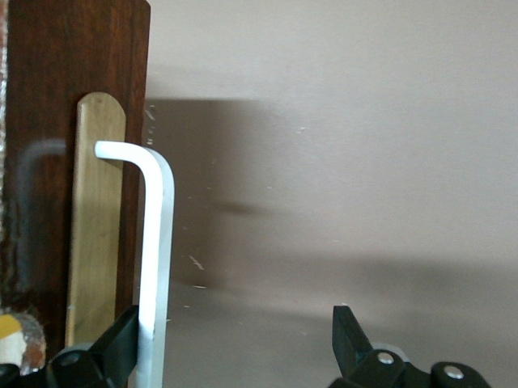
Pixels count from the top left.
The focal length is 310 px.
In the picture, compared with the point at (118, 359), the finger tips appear higher.
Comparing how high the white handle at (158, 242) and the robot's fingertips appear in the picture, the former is higher.
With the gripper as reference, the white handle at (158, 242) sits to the left.
